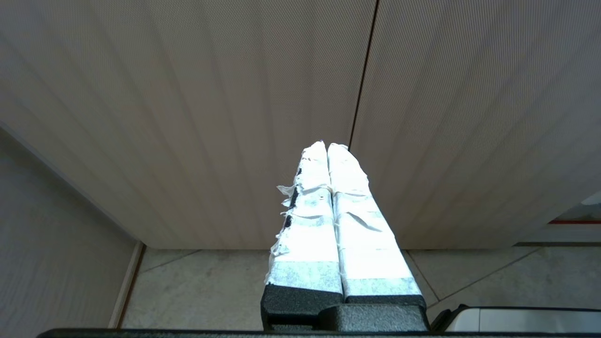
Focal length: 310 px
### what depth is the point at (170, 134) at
37.0cm

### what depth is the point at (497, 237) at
64.7cm

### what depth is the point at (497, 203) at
52.3cm

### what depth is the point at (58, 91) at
31.8cm

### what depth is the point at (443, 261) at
74.5cm

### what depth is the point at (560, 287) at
70.7cm

